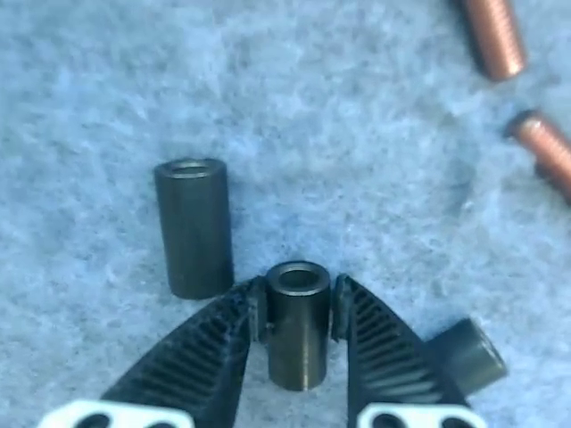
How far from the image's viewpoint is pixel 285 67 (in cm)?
9.3

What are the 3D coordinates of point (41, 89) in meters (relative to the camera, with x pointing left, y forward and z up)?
(0.062, 0.098, 0.030)

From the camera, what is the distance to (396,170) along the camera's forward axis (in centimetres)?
10.1

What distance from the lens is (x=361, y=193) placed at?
0.341ft

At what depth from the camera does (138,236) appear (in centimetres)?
11.3

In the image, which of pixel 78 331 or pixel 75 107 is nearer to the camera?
pixel 75 107

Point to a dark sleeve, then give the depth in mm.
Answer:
[297,334], 110 mm

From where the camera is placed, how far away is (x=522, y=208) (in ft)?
0.337

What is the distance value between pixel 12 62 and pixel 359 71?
8.3cm

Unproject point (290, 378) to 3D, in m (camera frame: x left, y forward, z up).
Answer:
(0.002, 0.118, -0.048)

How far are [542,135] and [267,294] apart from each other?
0.253 ft

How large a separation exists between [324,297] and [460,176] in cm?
4.7

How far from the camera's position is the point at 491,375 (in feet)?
0.361

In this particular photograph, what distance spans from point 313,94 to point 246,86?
0.016 meters

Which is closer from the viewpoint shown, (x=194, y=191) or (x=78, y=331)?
(x=194, y=191)

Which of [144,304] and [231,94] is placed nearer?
[231,94]

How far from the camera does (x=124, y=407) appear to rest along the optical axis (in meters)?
0.073

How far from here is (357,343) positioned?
0.307ft
